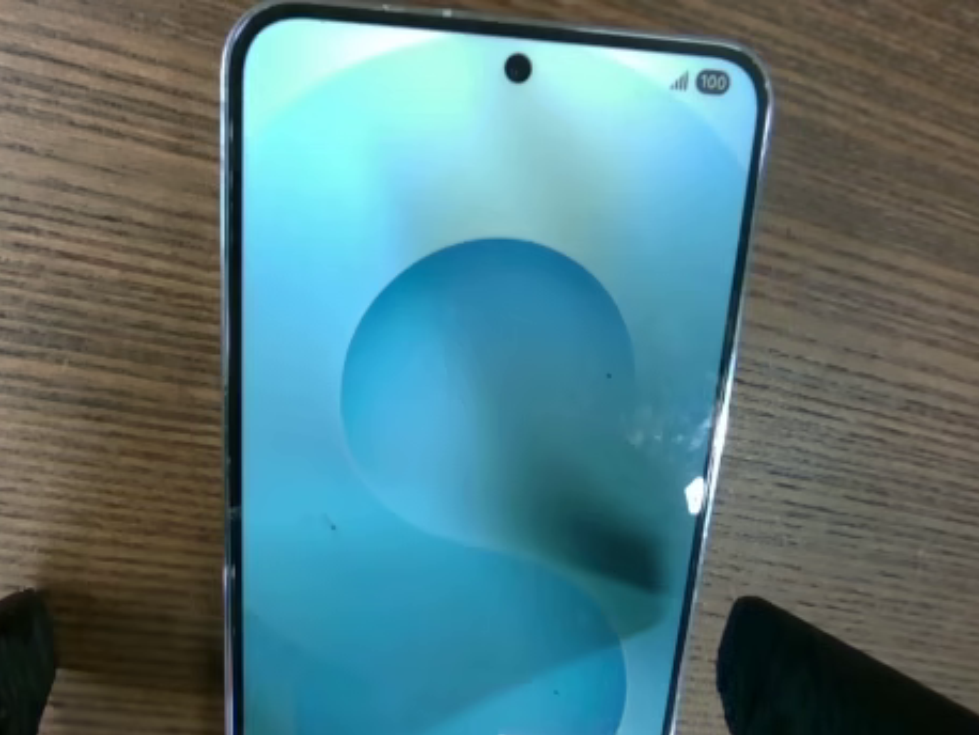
Looking at the image, is the phone at [492, 180] situated on the gripper's left or right?
Options: left | right
right
How far above or below the gripper's pointing line does the phone at [492, 180] sit in the in-hand camera?
Options: 2.2 in down | 2.2 in up
2.2 in up
